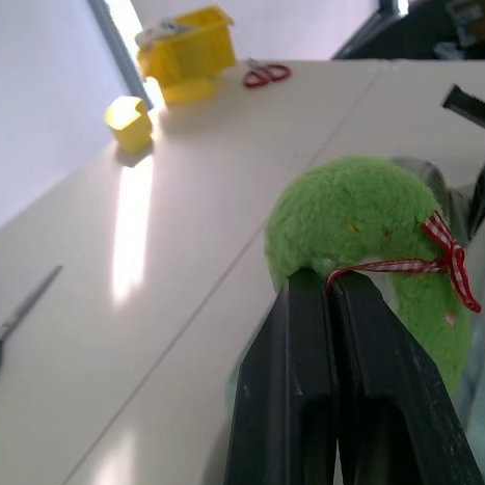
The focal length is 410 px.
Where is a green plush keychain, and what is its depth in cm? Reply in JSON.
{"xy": [352, 212], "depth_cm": 10.1}
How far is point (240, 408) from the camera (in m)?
0.06
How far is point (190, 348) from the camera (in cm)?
36.3
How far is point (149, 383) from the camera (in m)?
0.35
